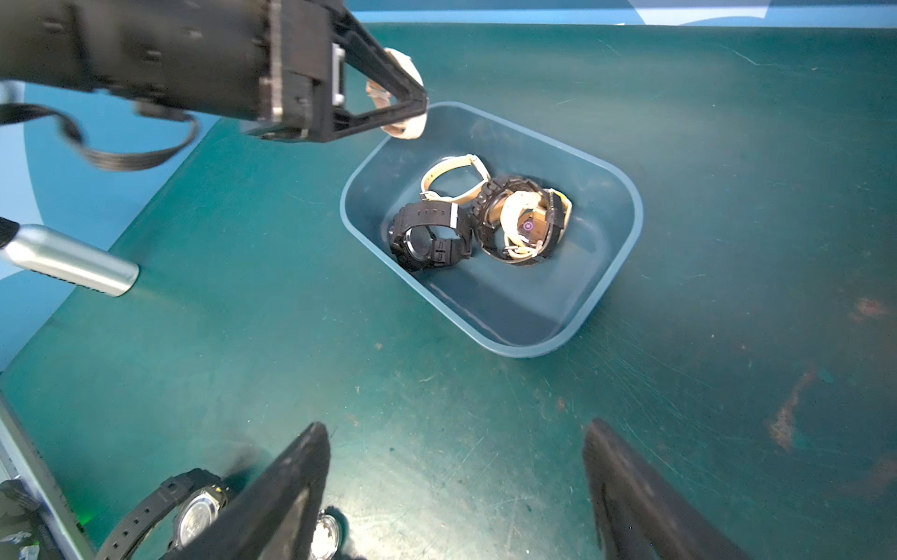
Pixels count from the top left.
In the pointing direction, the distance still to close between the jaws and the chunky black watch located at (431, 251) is 0.218 meters.
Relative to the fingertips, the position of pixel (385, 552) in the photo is lower.
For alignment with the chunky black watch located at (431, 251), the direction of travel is left.
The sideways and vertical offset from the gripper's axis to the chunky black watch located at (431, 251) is 0.021 meters left and 0.033 meters down.
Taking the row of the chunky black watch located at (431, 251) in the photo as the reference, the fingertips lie below it.
